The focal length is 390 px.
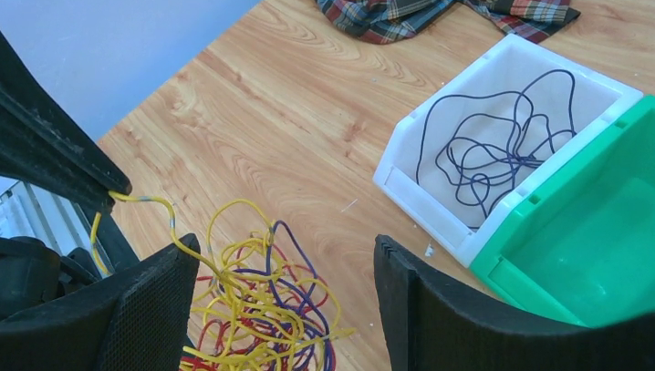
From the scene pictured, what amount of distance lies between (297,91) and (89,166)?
428 mm

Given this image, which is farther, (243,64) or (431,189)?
(243,64)

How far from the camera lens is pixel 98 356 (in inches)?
2.77

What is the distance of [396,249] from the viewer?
12.7 centimetres

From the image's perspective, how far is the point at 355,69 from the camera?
51.4 centimetres

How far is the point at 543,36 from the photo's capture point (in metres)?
0.460

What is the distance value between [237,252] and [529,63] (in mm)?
338

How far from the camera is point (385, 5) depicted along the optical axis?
51.4cm

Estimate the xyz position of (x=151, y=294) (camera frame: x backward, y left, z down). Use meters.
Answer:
(-0.097, 0.045, 0.028)

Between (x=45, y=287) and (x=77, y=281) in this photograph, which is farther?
(x=77, y=281)

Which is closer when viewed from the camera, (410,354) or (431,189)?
(410,354)

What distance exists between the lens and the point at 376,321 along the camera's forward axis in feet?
1.149

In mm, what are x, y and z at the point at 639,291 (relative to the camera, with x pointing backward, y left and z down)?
(-313, -239, 82)

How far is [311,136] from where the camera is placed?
477 millimetres

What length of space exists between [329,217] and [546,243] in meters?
0.199

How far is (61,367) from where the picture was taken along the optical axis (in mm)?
59

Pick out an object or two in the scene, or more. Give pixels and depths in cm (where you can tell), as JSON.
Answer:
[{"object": "white bin", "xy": [399, 172], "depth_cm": 36.7}, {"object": "single dark purple cable", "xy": [524, 160]}, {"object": "cables", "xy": [262, 342]}]

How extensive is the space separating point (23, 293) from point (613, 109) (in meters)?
0.494
